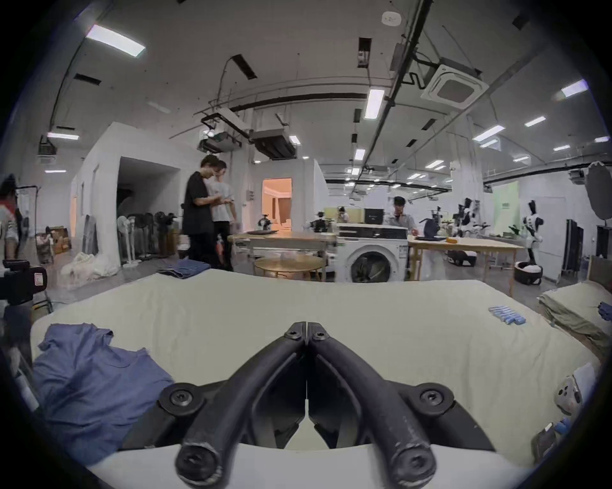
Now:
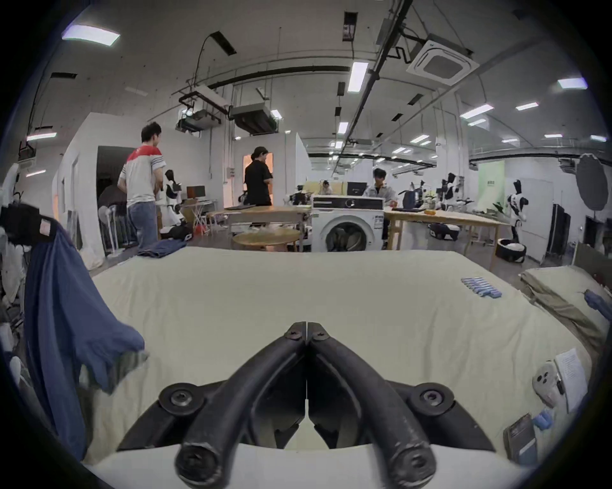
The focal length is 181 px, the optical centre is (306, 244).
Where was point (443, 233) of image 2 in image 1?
[461, 259]
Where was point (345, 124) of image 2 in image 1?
[362, 151]
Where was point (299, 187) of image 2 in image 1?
[320, 214]
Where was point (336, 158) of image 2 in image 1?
[352, 184]
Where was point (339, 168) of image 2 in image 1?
[356, 194]
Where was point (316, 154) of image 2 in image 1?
[333, 180]
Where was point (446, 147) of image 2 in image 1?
[460, 171]
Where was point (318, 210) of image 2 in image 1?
[344, 239]
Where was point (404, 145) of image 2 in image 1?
[419, 171]
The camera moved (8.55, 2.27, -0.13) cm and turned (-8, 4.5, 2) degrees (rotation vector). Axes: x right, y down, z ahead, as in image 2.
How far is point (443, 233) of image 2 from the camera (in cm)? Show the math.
Match in image 1: (461, 259)
Lens distortion: too large to triangulate
Depth by eye ≈ 335.0 cm
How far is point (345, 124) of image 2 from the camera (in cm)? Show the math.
Match in image 1: (362, 151)
Lens distortion: too large to triangulate
Depth by eye ≈ 587.2 cm
